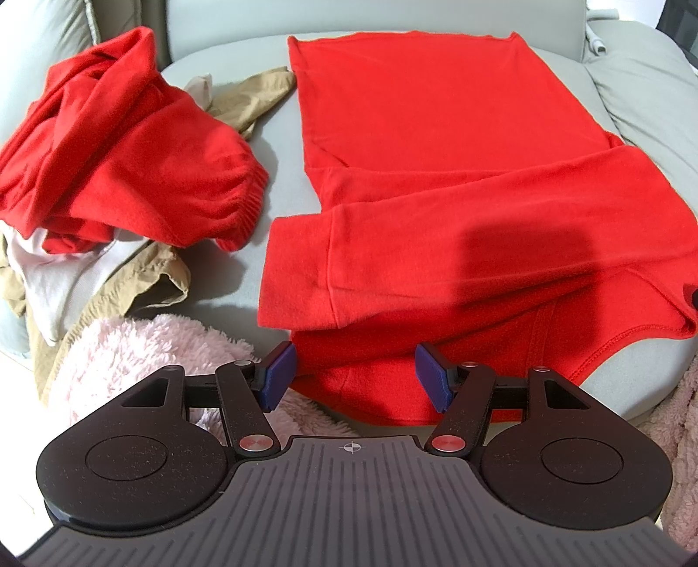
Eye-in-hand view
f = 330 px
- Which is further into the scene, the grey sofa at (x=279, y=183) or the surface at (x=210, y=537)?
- The grey sofa at (x=279, y=183) is more distant.
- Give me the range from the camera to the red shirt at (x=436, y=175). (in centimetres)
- 22.6 cm, roughly.
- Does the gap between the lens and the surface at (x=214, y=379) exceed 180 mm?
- Nope.
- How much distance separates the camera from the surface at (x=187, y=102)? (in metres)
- It's roughly 0.237 m from the lens.
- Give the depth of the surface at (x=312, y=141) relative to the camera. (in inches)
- 10.8 in, roughly.
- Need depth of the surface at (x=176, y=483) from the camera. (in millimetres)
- I'd estimate 44 mm.
